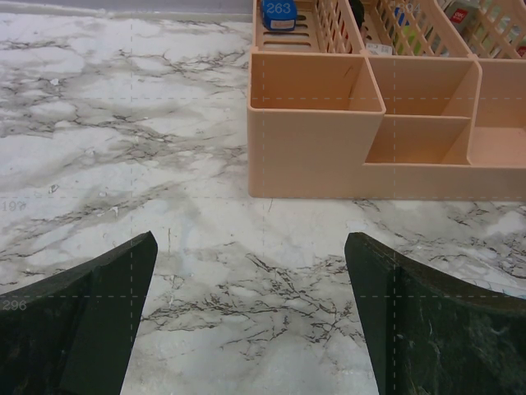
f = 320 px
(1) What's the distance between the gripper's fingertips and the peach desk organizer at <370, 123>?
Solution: Something like 10.9 cm.
